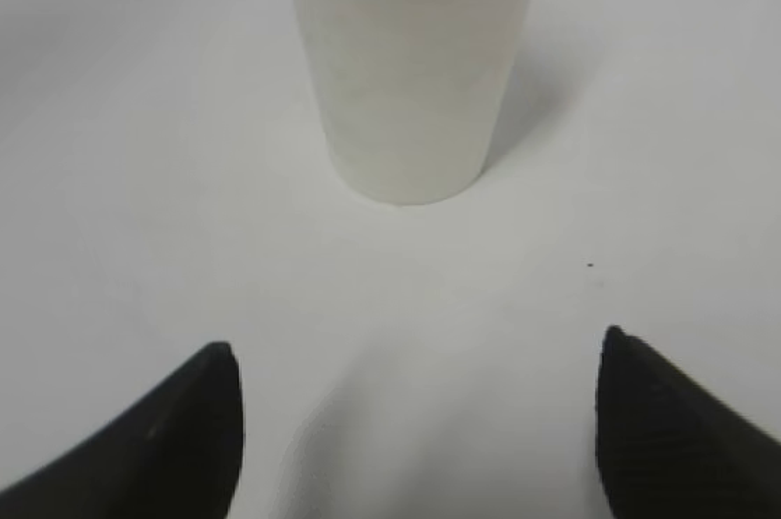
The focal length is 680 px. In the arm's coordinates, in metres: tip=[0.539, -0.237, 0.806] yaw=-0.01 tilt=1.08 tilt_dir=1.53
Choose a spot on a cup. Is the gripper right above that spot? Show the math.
Cup: at (414, 78)
Where the gripper would land: (407, 468)
Error right in the picture ≈ -0.001 m
Error up in the picture ≈ 0.080 m
Picture right, in the arm's axes = (cos(yaw), sin(yaw)) = (cos(-0.01), sin(-0.01)) = (1.000, -0.010)
Picture up, in the arm's axes = (-sin(yaw), cos(yaw)) = (0.010, 1.000)
Move = error right * picture right + error up * picture up = -0.001 * (1.000, -0.010) + 0.080 * (0.010, 1.000) = (0.000, 0.080) m
Target = tip + move = (0.539, -0.237) + (0.000, 0.080) = (0.539, -0.157) m
Distance to move = sqrt(0.000^2 + 0.080^2) = 0.080 m
Lined up (within 0.02 m)? 0.080 >= 0.02, so no
